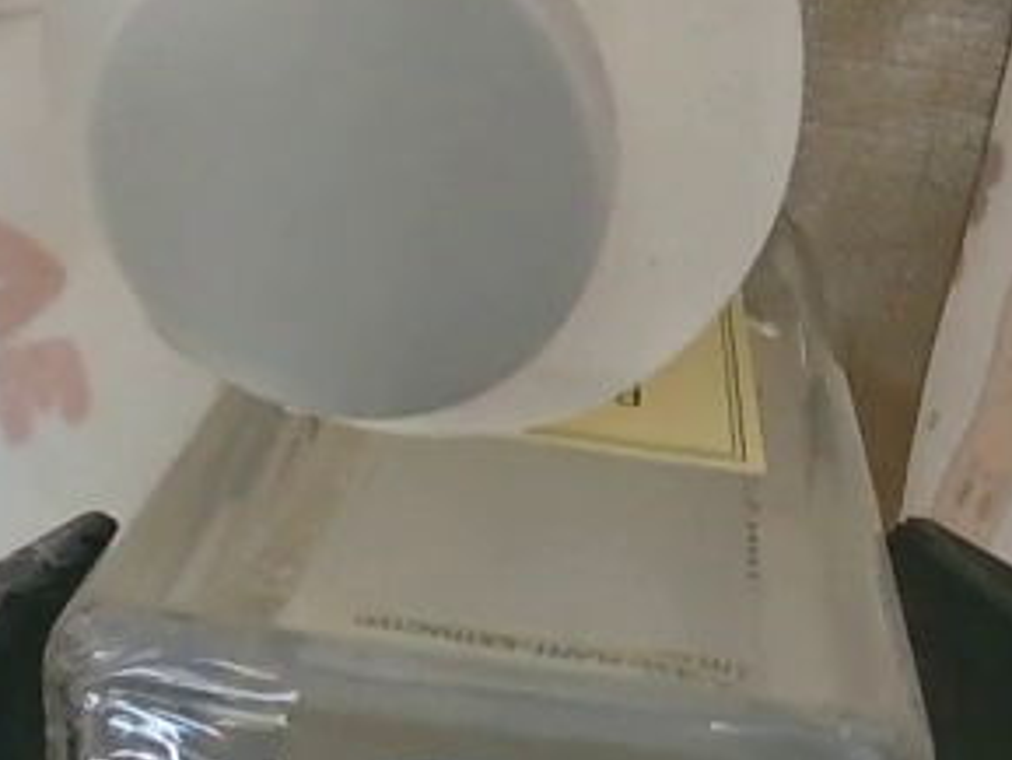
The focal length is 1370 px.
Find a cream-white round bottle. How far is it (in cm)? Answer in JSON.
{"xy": [411, 64], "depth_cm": 9.4}
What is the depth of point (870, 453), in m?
0.267
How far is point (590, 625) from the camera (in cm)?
11.0
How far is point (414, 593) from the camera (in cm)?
11.1
